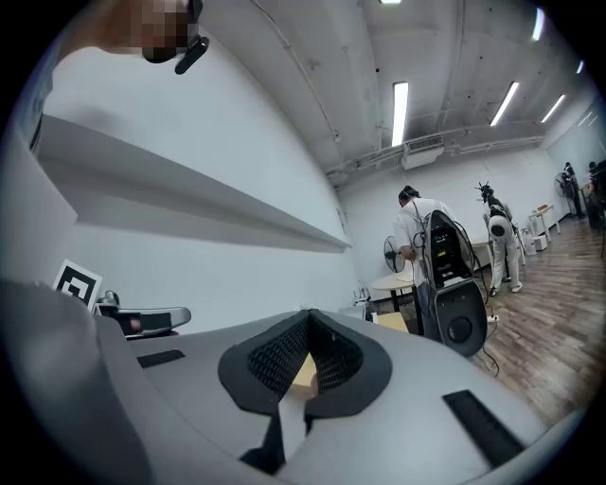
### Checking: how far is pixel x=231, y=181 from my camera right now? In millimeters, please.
452 mm

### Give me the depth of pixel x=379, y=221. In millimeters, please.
3035 mm

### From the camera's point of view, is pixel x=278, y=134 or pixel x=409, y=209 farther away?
pixel x=278, y=134

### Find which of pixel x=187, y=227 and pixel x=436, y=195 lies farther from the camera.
pixel x=436, y=195

